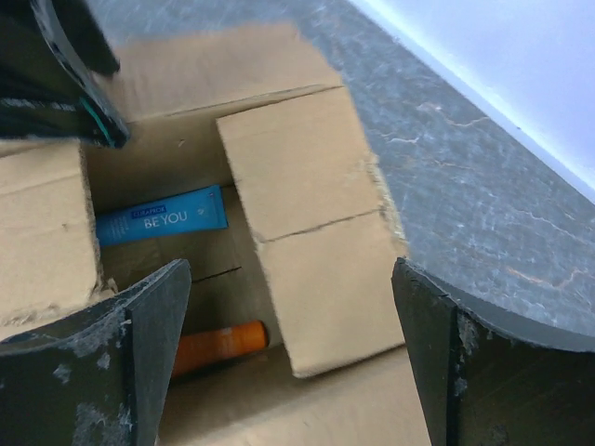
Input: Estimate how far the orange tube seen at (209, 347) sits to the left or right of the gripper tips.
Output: left 0.077 m
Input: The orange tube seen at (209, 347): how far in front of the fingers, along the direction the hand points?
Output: 0.044 m
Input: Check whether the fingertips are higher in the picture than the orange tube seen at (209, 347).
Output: yes
